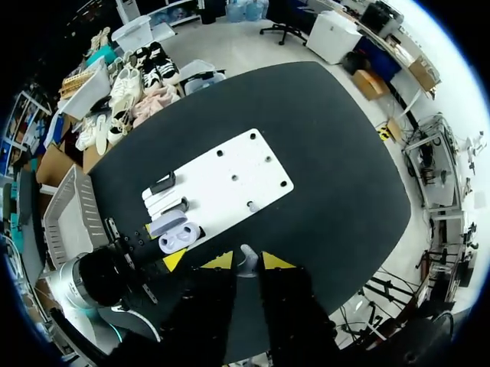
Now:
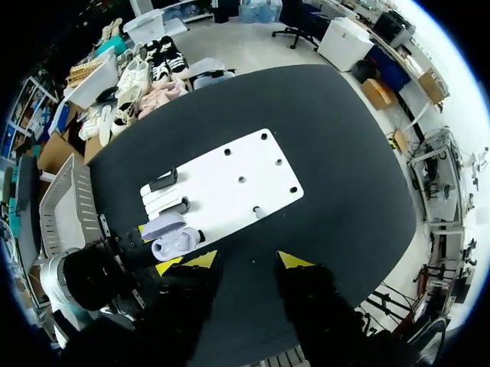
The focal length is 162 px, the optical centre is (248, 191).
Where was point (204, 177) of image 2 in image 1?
[200, 178]
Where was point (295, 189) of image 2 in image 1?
[285, 183]
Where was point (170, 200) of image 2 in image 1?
[170, 201]
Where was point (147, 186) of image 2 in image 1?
[148, 190]
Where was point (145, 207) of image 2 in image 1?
[148, 210]
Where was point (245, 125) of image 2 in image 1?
[236, 126]
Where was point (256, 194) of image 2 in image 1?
[249, 190]
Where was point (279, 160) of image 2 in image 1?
[268, 158]
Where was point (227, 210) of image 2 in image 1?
[223, 207]
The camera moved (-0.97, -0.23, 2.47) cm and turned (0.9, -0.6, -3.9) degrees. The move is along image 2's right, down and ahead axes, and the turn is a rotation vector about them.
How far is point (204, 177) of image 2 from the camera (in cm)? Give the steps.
In image 1: (200, 178)
Lens distortion: small
With the camera's turn undone = (200, 178) rotated by (-0.9, 0.6, 3.9) degrees = (203, 177)
Shift in x = 203 − 204 = -1 px, too small to triangulate
Depth ≈ 29.5 cm
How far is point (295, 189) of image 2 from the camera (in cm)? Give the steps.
In image 1: (285, 183)
Lens distortion: small
With the camera's turn undone = (285, 183) rotated by (-0.9, 0.6, 3.9) degrees = (287, 188)
Shift in x = 287 − 295 = -8 px, too small to triangulate
Depth ≈ 29.5 cm
